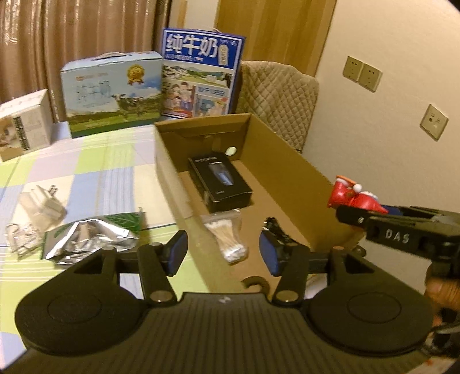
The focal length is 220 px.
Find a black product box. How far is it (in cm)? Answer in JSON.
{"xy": [222, 188], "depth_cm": 38.3}
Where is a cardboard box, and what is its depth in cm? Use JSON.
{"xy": [111, 91], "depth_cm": 46.0}
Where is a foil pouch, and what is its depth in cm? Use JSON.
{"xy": [69, 243], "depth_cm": 25.5}
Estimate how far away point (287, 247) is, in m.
0.101
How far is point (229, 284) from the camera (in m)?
0.198
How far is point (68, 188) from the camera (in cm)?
36.8
